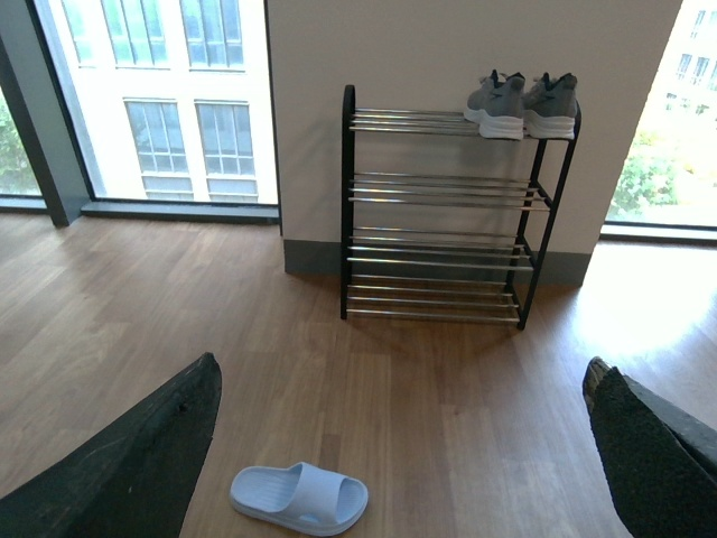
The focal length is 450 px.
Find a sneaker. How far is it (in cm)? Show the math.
Location: (494, 107)
Edges: (468, 103), (521, 105)
Size in the image = √((521 - 468)² + (105 - 103)²) = 53 px
Real size ≈ 10.3 cm
Distance = focal length × real size / size in the image = 450 × 10.3 / 53 = 87.5 cm
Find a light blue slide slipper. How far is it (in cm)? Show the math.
Location: (315, 501)
Edges: (236, 476), (360, 515)
Size in the image = √((360 - 236)² + (515 - 476)²) = 130 px
Real size ≈ 20.9 cm
Distance = focal length × real size / size in the image = 450 × 20.9 / 130 = 72.3 cm
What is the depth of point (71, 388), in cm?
91.0
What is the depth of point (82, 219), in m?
1.62
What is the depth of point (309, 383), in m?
0.92
